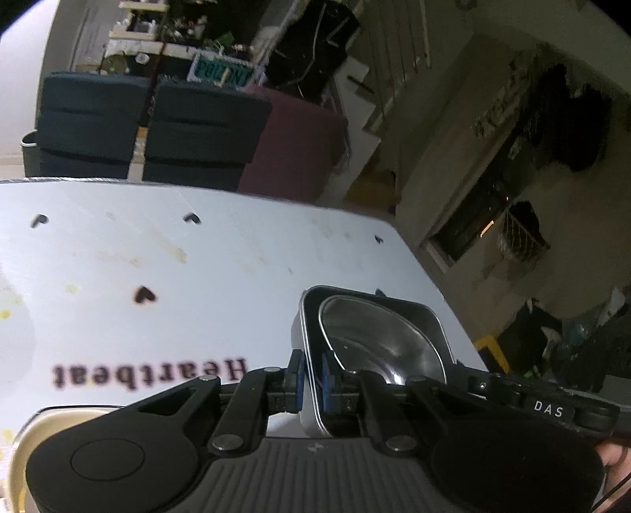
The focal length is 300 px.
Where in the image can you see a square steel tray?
[434, 320]

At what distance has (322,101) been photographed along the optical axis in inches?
66.87

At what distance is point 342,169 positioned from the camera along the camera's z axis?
7.486 feet

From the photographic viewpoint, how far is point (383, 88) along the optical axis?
1764 millimetres

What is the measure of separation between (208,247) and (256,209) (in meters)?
0.150

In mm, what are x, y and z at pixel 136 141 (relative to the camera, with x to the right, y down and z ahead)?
(-494, -409, 637)

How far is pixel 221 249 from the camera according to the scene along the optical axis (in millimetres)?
408

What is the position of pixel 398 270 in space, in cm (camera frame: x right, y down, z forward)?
(17.5, -4.0, 60.7)

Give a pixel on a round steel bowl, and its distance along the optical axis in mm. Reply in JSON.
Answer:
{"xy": [379, 343], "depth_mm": 194}

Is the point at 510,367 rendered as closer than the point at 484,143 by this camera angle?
Yes

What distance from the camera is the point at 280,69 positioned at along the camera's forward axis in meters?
1.407

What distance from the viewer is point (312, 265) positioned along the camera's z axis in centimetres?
48.0

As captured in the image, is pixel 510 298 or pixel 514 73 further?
pixel 510 298

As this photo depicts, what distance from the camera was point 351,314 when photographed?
0.187 m

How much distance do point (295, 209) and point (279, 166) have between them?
1.401m

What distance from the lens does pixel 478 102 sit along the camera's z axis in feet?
6.420

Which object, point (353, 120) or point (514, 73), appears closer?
point (514, 73)

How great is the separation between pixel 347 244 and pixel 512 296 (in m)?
2.042

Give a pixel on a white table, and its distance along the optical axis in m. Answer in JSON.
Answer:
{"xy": [118, 253], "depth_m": 0.317}

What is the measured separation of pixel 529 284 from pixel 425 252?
109.8 cm
